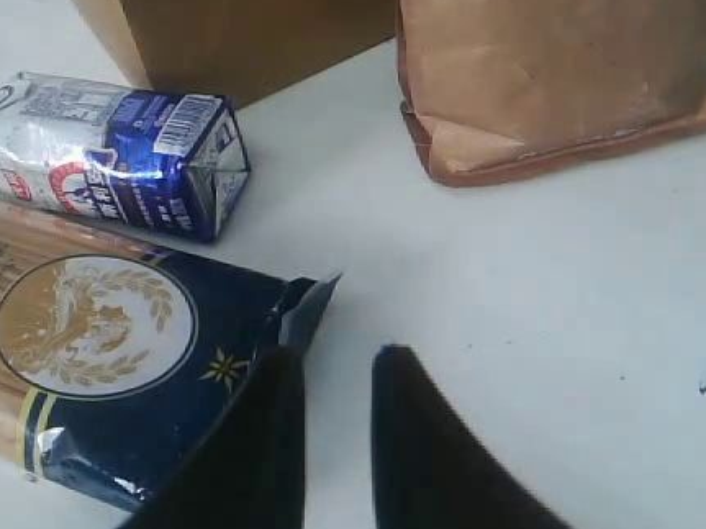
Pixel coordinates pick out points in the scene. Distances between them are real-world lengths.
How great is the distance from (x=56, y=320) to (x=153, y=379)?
1.78 inches

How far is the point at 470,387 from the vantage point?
262mm

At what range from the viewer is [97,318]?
0.262 meters

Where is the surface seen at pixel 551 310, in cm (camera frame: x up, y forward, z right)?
(-1.5, 27.8, 6.7)

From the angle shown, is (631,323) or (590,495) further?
(631,323)

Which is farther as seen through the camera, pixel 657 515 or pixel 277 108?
pixel 277 108

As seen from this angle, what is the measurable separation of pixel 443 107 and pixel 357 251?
62 mm

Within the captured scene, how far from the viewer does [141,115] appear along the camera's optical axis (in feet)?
0.961

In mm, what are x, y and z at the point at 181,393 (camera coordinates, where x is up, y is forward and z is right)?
(-38, 239, -50)

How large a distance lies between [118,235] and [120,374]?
0.227 ft

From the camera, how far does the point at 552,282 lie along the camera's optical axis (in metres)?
0.286

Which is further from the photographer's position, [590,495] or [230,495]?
[590,495]

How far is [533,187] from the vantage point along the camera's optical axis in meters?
0.317

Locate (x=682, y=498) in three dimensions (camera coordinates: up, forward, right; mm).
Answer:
(-63, 232, 89)

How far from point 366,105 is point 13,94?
149mm

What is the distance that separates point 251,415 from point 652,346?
20.0cm

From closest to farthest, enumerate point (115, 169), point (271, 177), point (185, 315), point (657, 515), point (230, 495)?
1. point (230, 495)
2. point (657, 515)
3. point (185, 315)
4. point (115, 169)
5. point (271, 177)

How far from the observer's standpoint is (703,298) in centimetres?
27.4

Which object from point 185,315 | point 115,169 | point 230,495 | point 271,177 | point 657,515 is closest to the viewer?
point 230,495

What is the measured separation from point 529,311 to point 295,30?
168 millimetres

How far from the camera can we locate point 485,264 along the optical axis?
0.964 feet

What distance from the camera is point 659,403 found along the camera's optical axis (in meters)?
0.251

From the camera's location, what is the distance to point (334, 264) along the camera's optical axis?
0.992 ft
